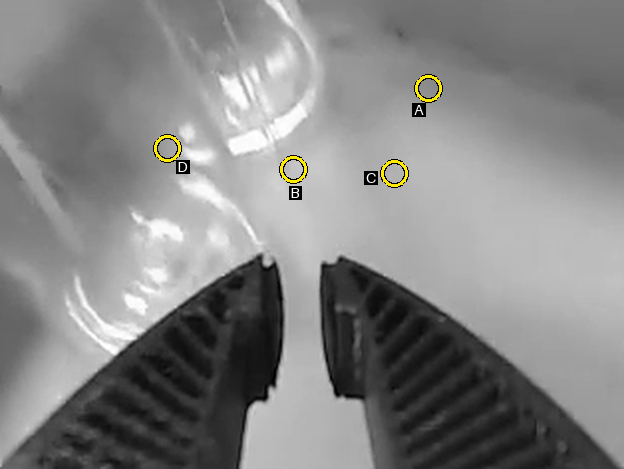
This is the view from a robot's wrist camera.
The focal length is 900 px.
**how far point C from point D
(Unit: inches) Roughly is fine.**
2in

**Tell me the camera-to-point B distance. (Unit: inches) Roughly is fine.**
7in

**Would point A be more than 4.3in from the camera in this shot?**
yes

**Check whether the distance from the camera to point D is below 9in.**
yes

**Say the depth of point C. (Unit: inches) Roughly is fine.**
7in

